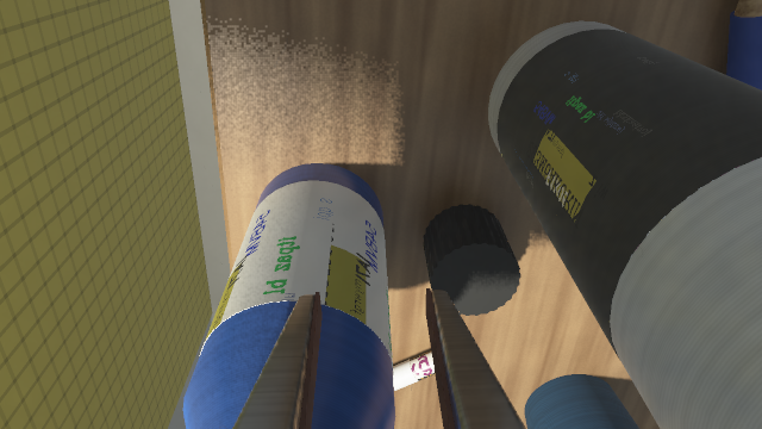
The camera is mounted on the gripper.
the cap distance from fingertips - 8.5 centimeters
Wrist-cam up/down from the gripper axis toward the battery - Down
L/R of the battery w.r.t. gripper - Right
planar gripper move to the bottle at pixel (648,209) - Right: 4.7 centimeters, up: 2.5 centimeters
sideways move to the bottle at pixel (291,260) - Left: 2.1 centimeters
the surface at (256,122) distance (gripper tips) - 10.4 centimeters
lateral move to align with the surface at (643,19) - Right: 9.1 centimeters
